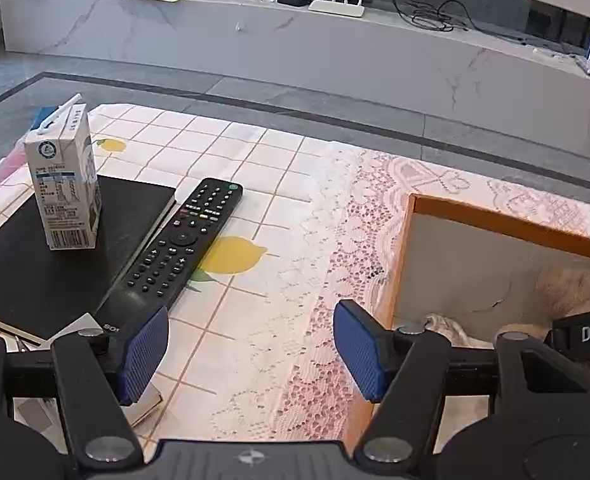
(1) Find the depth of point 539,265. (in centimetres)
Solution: 29.8 centimeters.
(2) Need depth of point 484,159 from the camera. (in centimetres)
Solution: 145.0 centimeters.
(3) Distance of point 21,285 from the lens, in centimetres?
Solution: 33.3 centimeters.
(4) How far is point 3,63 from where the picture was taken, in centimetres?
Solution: 184.9 centimeters.
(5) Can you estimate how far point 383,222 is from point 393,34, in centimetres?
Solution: 127.0 centimeters.
